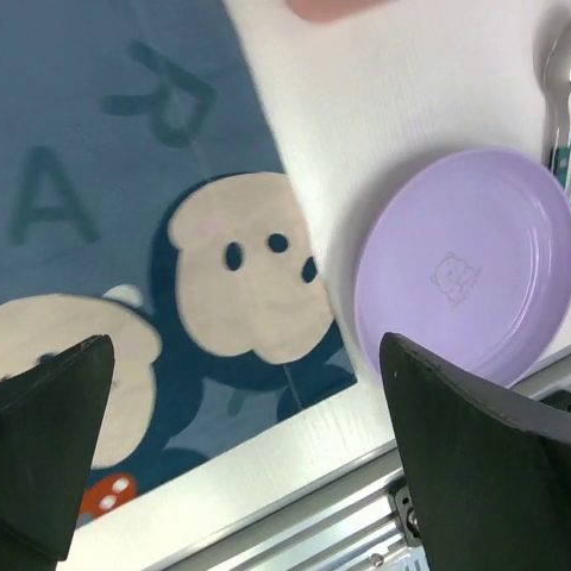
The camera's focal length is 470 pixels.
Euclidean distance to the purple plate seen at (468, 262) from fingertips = 287 millimetres.
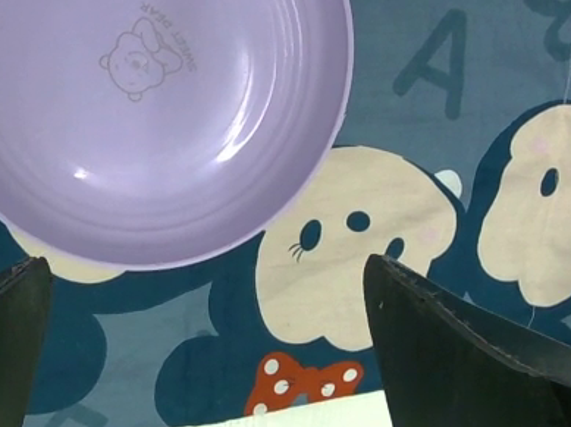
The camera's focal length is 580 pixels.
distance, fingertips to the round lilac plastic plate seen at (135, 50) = 160 millimetres.
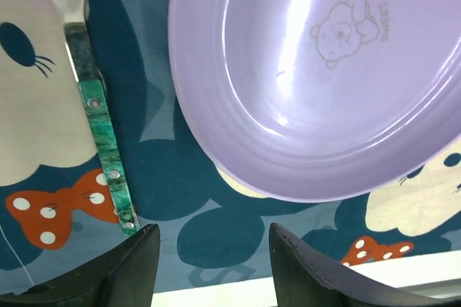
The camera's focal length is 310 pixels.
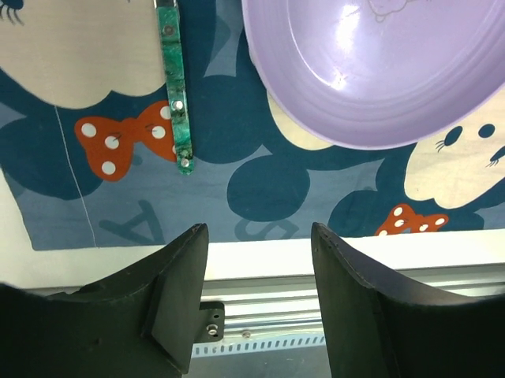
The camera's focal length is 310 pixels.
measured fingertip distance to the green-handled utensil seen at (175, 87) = 113 millimetres.
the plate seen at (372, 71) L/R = Right.
